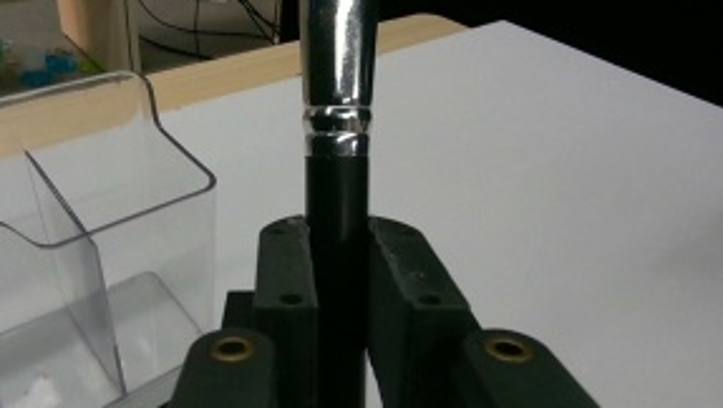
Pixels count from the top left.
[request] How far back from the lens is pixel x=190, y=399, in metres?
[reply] 0.058 m
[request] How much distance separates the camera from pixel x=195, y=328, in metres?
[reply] 0.208 m
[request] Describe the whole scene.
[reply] A dark gripper holds an upright object with a black lower part and a shiny silver upper part. A clear, divided plastic container stands to the left, and behind them is a pale surface with a light wood edge. Some dark cables can be seen in the background near the top left.
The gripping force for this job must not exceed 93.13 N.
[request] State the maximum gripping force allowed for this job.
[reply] The maximum gripping force allowed is 93.13 N.
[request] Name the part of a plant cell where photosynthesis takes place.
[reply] Photosynthesis takes place in the chloroplasts.
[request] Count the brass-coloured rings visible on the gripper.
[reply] There are two brass-coloured rings visible on the gripper.
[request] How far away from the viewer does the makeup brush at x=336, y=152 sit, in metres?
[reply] 0.094 m
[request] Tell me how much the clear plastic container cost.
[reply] I can't tell what the clear plastic container cost from the photo.
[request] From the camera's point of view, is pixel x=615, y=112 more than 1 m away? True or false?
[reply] False
